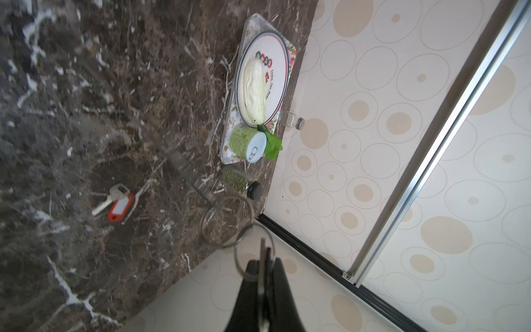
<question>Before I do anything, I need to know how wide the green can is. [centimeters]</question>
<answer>9.1</answer>
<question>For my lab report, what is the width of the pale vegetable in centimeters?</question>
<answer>4.7</answer>
